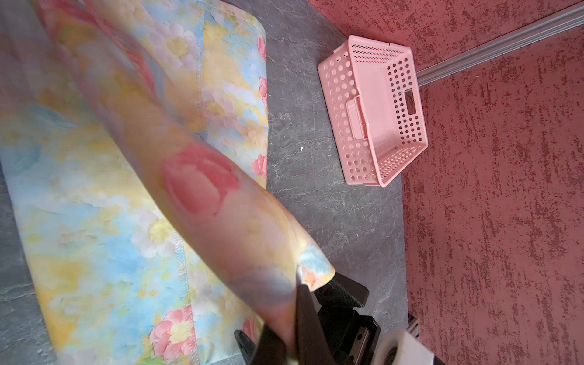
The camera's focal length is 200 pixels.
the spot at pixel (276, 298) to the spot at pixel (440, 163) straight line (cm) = 74.5
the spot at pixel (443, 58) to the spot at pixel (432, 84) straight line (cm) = 7.3
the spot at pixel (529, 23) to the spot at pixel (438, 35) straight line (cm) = 20.1
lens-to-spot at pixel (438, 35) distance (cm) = 52.4
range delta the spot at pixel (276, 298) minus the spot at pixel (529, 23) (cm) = -42.3
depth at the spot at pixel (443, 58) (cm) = 61.1
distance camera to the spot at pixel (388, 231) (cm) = 57.0
